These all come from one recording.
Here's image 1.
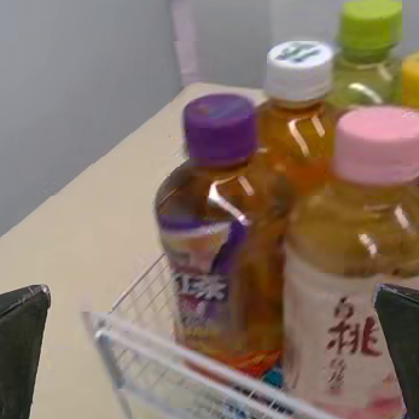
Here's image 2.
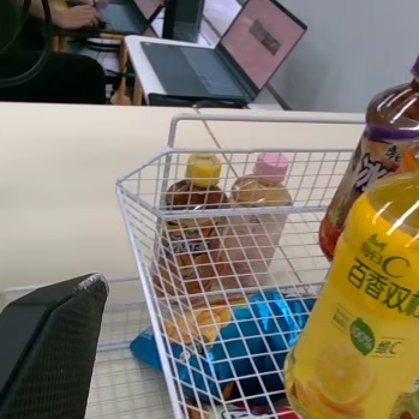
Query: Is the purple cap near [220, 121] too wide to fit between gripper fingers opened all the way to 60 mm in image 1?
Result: nope
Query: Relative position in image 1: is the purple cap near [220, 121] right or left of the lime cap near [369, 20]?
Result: left
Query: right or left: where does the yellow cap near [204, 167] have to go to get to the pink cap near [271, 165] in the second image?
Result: right
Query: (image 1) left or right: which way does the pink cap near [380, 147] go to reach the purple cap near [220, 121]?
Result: left
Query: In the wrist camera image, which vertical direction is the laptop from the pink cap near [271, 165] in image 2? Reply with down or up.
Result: up
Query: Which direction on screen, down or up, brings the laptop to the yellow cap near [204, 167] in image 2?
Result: down
